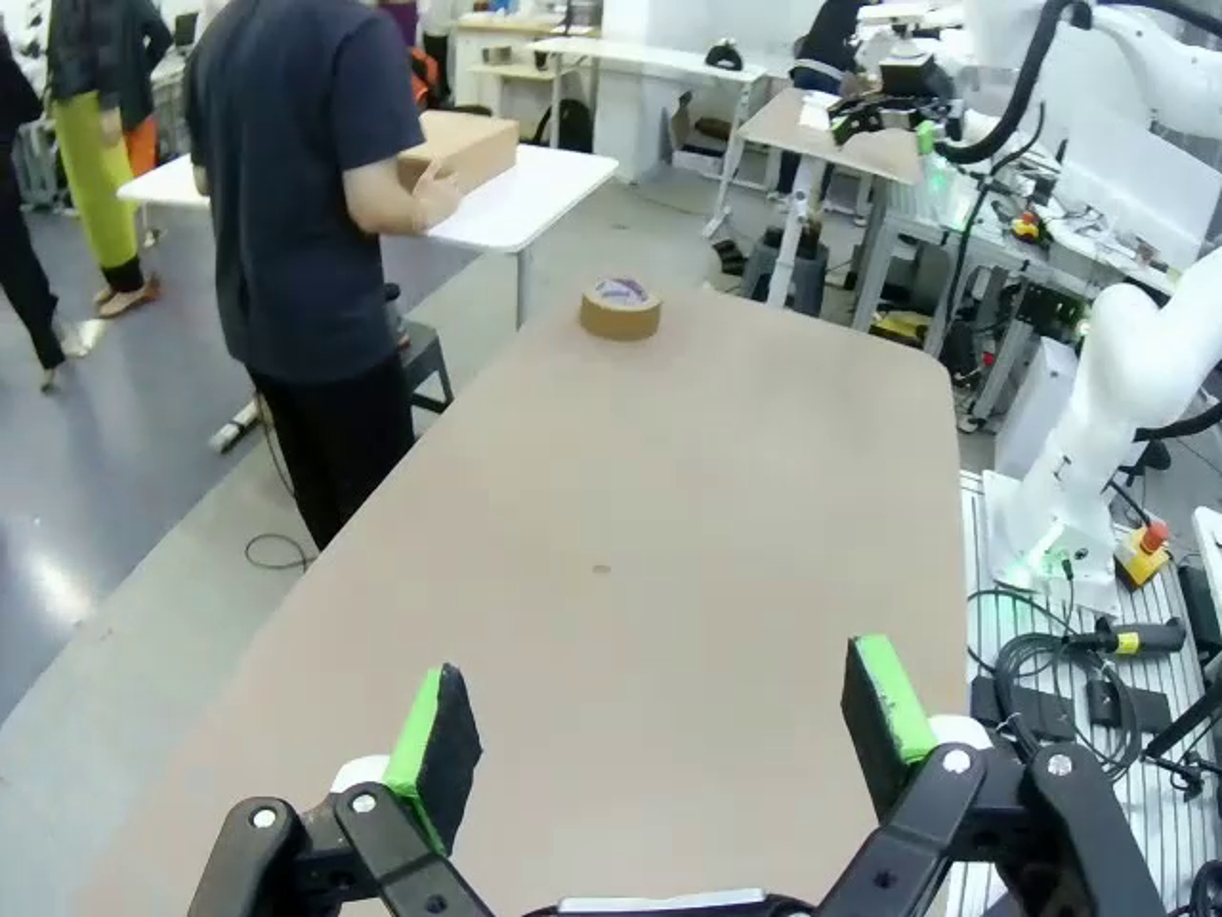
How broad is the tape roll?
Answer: About 0.104 m.
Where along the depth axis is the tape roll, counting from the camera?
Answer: About 0.880 m.
